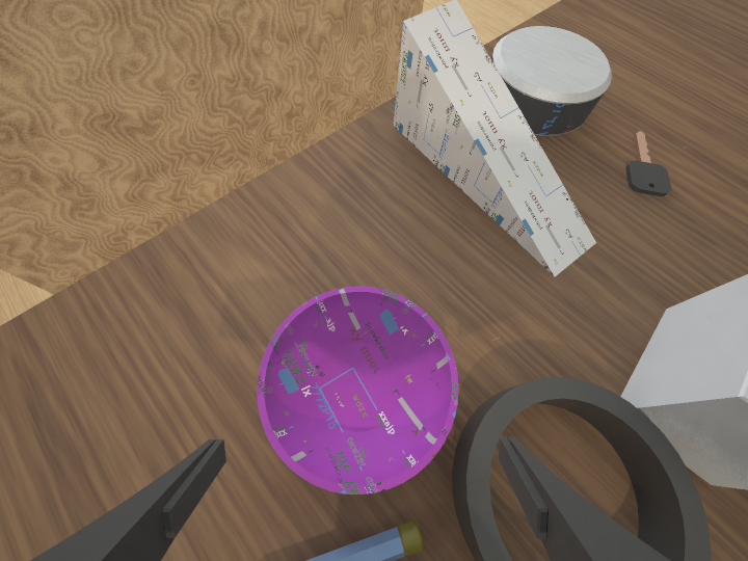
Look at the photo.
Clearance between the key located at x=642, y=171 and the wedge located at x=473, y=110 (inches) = 2.2
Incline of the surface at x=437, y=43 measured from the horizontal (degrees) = 24
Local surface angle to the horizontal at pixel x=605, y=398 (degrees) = 0
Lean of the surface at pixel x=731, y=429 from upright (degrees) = 0
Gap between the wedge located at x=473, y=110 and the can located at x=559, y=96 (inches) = 1.0
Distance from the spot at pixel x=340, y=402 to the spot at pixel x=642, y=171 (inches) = 10.2
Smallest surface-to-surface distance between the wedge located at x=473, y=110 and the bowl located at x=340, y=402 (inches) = 3.5
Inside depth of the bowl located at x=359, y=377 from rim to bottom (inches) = 0.9
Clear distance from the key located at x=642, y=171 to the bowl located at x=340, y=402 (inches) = 7.4
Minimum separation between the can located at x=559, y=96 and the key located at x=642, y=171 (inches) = 1.5
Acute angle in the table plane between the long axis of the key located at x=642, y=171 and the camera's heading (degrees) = 8
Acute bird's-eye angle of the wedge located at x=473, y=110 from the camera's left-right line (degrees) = 53
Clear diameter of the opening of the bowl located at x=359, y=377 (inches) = 3.3
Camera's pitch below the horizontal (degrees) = 65
